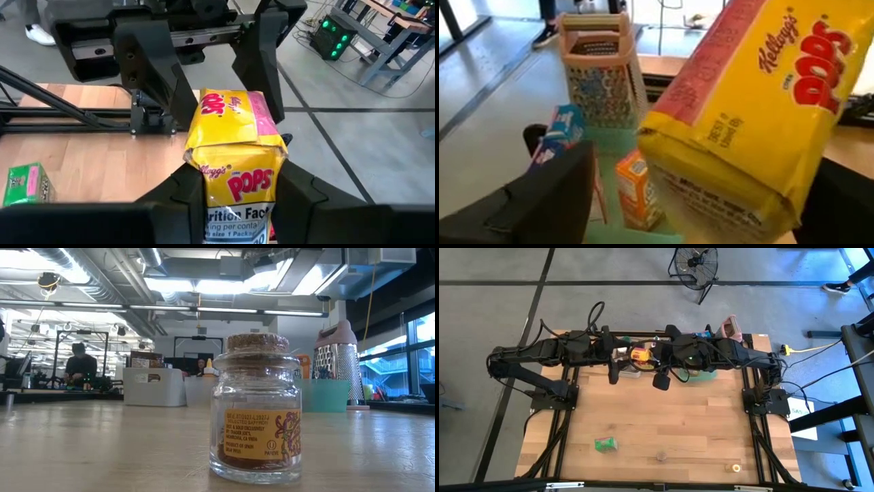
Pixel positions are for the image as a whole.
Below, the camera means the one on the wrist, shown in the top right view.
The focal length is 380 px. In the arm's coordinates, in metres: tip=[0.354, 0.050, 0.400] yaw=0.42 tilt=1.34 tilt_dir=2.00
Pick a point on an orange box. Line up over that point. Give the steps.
Orange box: at (637, 187)
Where the gripper would land: (684, 158)
Offset right in the image ≈ -0.042 m
Offset up in the image ≈ 0.256 m, ignoring height (the point only appears below the landing spot because of the viewpoint)
Image right, in the arm's axes = (cos(yaw), sin(yaw)) = (cos(0.42), sin(0.42)) = (0.913, 0.408)
Image up, in the arm's axes = (-sin(yaw), cos(yaw)) = (-0.408, 0.913)
Move = offset right · image right + offset up · image up = -0.042 · (0.913, 0.408) + 0.256 · (-0.408, 0.913) = (-0.143, 0.217) m
New position = tip + move = (0.354, 0.050) + (-0.143, 0.217) = (0.211, 0.267) m
Distance to move = √((-0.143)² + 0.217²) = 0.260 m
Lined up already (within 0.02 m)? 0.260 ≥ 0.02, so no
